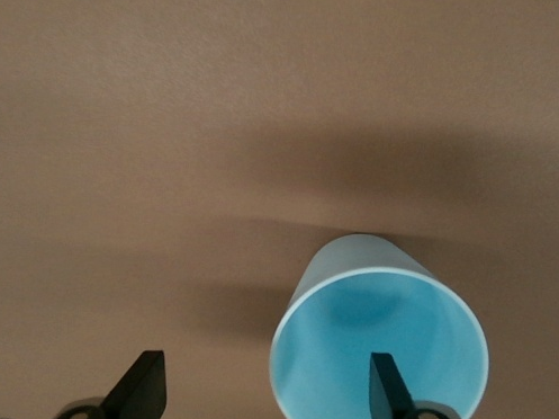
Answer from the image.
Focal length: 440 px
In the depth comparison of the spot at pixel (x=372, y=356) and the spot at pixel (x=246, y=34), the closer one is the spot at pixel (x=372, y=356).
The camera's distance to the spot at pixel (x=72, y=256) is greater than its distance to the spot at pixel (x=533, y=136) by 3.2 centimetres.
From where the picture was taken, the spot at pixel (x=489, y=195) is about 21.5 centimetres away.
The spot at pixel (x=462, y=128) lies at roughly 21.0 centimetres from the camera.
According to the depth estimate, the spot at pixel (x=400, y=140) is 21.4 centimetres from the camera.
